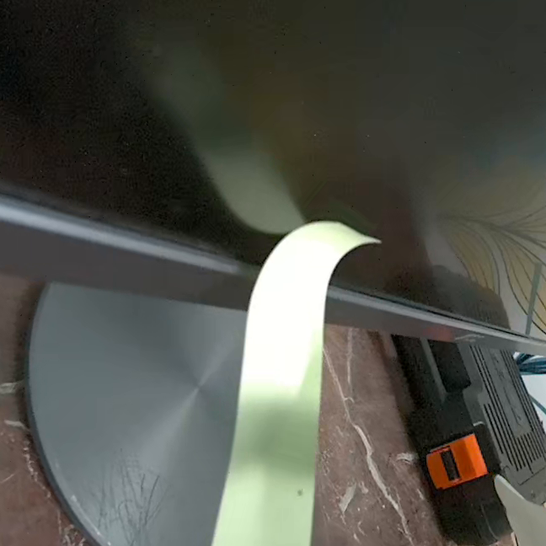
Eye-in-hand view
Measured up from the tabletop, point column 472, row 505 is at 4 cm.
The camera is 24 cm above the tabletop.
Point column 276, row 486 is 18 cm above the tabletop.
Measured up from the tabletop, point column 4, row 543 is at 0 cm.
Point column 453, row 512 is 2 cm above the tabletop.
